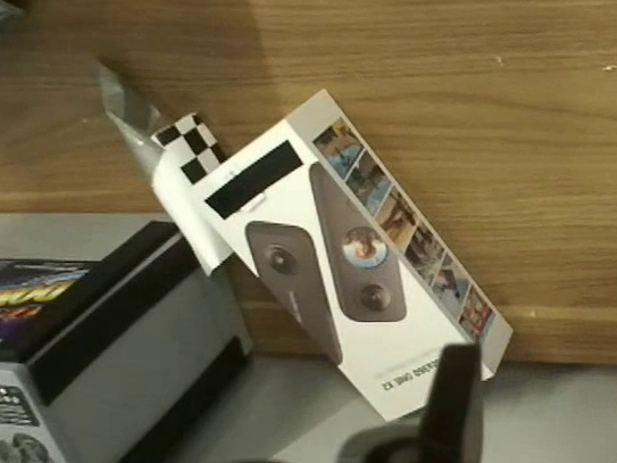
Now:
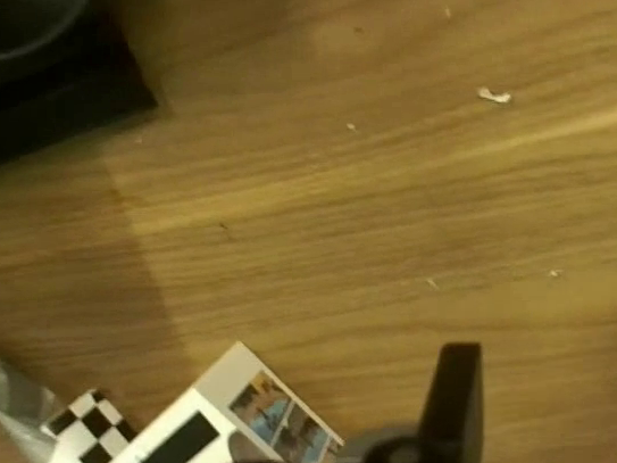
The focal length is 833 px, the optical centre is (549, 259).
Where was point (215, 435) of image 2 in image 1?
[298, 164]
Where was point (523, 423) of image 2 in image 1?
[560, 200]
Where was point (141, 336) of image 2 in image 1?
[240, 71]
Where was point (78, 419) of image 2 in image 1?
[181, 135]
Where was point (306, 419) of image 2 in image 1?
[374, 165]
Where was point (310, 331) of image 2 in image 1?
[387, 89]
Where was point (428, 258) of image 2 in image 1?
[499, 38]
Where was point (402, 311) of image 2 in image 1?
[470, 83]
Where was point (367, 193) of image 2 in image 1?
out of view
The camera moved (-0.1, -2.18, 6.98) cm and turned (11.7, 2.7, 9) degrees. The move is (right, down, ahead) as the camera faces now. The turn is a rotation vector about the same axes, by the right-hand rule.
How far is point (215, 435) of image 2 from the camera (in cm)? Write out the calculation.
In image 1: (298, 164)
Lens distortion: small
With the camera's turn undone = (298, 164) rotated by (-11.7, -2.7, -9) degrees = (255, 378)
Shift in y = 378 - 435 = -57 px
Pixels from centre = 378 - 259 = 119 px
Depth = (focal length * move down - pixels from centre * move ahead) / shift = (833 * (-2.18) - 119 * 6.98) / (-57) = (-1815.94 - 830.62) / (-57) = -2646.56 / (-57) = 46.4 cm
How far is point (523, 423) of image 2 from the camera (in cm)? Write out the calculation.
In image 1: (560, 200)
Lens distortion: small
With the camera's turn undone = (560, 200) rotated by (-11.7, -2.7, -9) degrees = (525, 372)
Shift in y = 372 - 423 = -51 px
Pixels from centre = 372 - 259 = 113 px
Depth = (focal length * move down - pixels from centre * move ahead) / shift = (833 * (-2.18) - 113 * 6.98) / (-51) = (-1815.94 - 788.74) / (-51) = -2604.68 / (-51) = 51.1 cm
